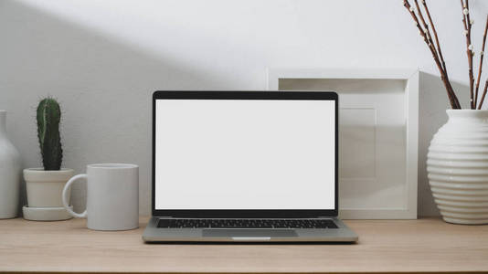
<question>Tell me how far into the scene the black laptop bezel sits, measured from the camera. Report lengths in meters. Number only.</question>
<answer>1.23</answer>
<question>Can you tell how far the white coffee mug is from the camera? Report lengths in meters. Number only.</question>
<answer>1.20</answer>
<question>distance from camera to the laptop keyboard? Report lengths in meters. Number only.</question>
<answer>1.21</answer>
<question>From this vantage point, how far off is the laptop base? Report lengths in meters. Number only.</question>
<answer>1.14</answer>
<question>depth from camera for the laptop
Report lengths in meters. Number only.</question>
<answer>1.24</answer>
